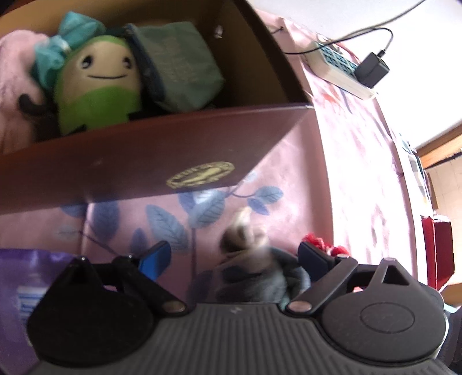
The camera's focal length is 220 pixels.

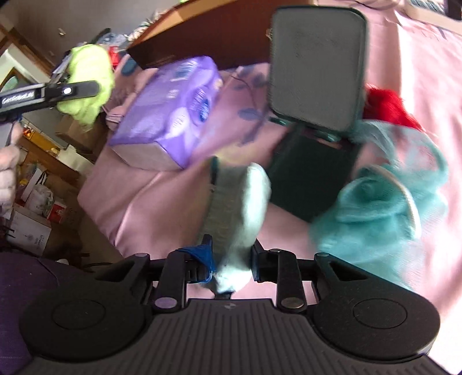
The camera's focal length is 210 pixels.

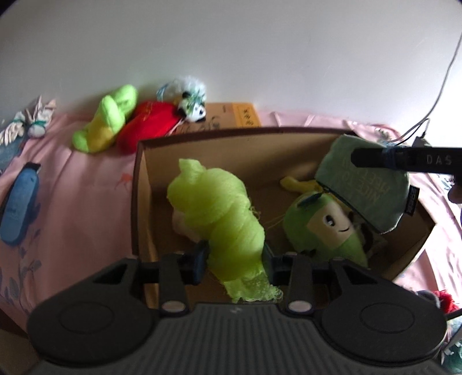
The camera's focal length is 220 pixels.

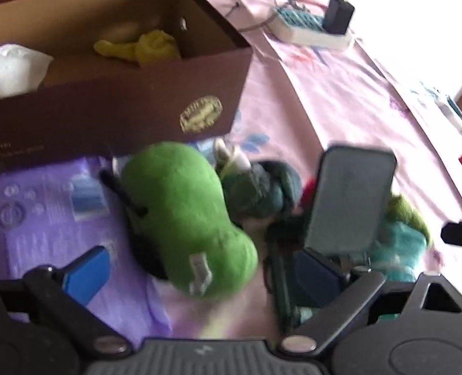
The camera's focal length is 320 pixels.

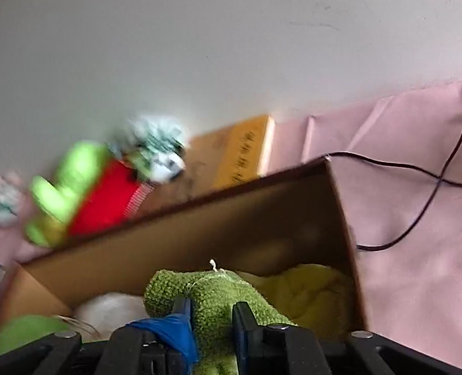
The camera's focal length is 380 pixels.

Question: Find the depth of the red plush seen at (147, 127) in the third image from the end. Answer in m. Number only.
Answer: 0.356

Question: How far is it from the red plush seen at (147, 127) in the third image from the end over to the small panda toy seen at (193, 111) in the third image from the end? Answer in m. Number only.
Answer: 0.109

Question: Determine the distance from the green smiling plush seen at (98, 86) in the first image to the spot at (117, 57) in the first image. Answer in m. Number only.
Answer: 0.030

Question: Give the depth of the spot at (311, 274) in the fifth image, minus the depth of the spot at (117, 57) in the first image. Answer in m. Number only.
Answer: 0.164

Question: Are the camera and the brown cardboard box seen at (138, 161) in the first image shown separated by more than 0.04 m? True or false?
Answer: True

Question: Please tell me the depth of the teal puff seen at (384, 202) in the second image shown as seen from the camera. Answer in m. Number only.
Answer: 0.100

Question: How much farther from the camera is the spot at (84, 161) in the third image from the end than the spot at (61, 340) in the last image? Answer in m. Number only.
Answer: 0.261

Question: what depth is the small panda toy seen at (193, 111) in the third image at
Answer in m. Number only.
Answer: 0.419

